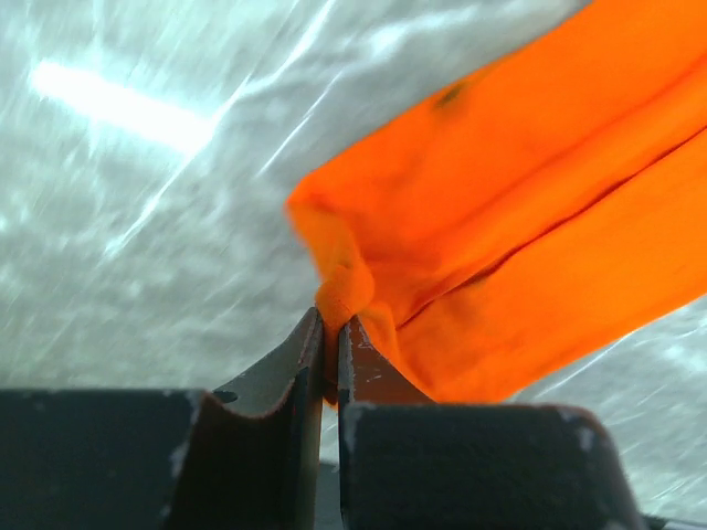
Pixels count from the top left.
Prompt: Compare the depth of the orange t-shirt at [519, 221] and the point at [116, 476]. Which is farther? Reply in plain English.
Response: The orange t-shirt at [519, 221], I'd say.

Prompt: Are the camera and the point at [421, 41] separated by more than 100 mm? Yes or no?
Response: Yes.

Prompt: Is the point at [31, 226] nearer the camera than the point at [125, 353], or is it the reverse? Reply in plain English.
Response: That's the point at [31, 226].

